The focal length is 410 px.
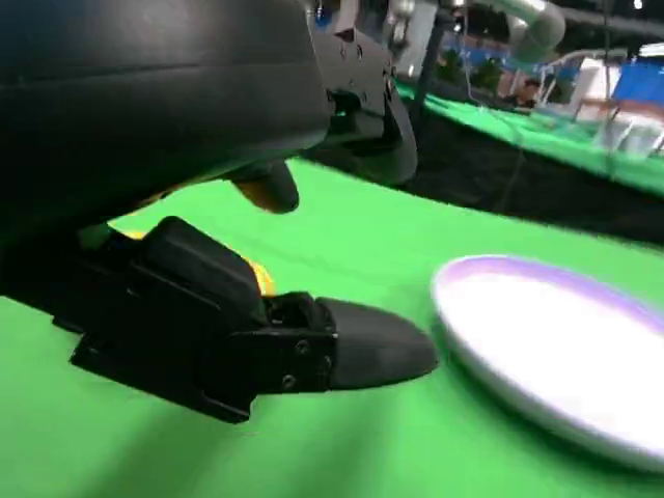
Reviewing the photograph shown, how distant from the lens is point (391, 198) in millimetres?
548

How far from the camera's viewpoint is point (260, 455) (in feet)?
0.53

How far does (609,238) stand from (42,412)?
98.5 centimetres

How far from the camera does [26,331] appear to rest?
201 millimetres

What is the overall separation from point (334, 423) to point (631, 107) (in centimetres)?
98.3

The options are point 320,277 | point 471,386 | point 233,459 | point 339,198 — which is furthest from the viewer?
point 339,198

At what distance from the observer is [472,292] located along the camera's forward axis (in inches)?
12.30

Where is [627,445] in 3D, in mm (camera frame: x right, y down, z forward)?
(125, 84, 174)

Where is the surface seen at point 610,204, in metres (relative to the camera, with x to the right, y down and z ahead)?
(0.562, -0.095, 0.834)

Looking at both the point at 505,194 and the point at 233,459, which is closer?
the point at 233,459

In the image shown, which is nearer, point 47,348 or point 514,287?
point 47,348

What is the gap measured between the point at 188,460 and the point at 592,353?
10.27 inches

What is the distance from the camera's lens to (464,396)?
0.21m

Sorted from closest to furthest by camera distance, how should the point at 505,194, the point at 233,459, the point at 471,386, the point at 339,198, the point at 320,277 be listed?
the point at 233,459
the point at 471,386
the point at 320,277
the point at 339,198
the point at 505,194

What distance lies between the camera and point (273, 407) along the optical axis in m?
0.19

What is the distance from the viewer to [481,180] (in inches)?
34.80

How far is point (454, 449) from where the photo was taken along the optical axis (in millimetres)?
182

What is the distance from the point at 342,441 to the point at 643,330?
0.26 meters

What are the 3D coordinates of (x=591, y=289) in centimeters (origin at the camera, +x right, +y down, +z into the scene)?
(21.0, 3.3, 33.5)

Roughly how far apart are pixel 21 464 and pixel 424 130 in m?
0.87

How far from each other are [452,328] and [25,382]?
0.21 metres

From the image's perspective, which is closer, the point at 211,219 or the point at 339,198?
the point at 211,219

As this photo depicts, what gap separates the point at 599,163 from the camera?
2.678ft
